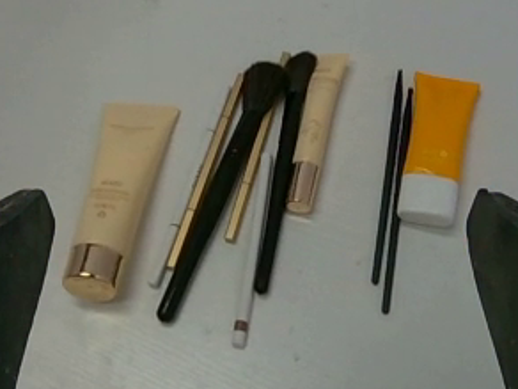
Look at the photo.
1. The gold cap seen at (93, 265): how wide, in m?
0.029 meters
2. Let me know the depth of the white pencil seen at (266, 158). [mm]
461 millimeters
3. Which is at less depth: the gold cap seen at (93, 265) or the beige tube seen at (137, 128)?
the gold cap
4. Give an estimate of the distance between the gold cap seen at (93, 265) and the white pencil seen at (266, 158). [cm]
13.2 centimeters
